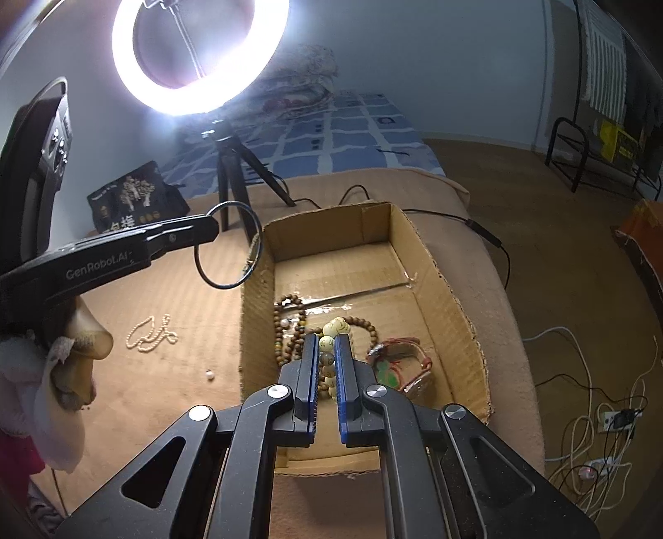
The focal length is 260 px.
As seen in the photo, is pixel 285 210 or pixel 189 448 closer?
pixel 189 448

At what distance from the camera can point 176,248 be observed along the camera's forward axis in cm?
13.8

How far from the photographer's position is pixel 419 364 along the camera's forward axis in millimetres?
212

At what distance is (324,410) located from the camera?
0.657 feet

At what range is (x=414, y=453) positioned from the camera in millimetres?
52

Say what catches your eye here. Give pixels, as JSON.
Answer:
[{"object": "bangle", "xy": [253, 252]}, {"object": "cable", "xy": [485, 236]}, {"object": "red-green bracelet", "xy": [400, 365]}, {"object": "pearl necklace", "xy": [151, 336]}, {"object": "cream bead bracelet", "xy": [337, 328]}]

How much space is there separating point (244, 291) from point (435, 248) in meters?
0.245

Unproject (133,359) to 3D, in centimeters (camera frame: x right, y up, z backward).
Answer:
(-26.5, -11.5, -26.3)

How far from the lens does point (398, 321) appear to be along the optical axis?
24.9 centimetres

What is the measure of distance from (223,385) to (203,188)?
1.696 feet

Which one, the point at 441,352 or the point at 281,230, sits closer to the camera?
the point at 441,352

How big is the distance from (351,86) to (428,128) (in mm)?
534

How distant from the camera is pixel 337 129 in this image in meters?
0.712

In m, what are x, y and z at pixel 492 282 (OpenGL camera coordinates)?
(0.209, -0.009, -0.273)

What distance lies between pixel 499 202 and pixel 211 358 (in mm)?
1145

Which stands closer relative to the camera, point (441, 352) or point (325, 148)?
point (441, 352)

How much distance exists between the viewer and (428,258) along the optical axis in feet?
0.741

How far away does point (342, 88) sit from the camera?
1.152 metres
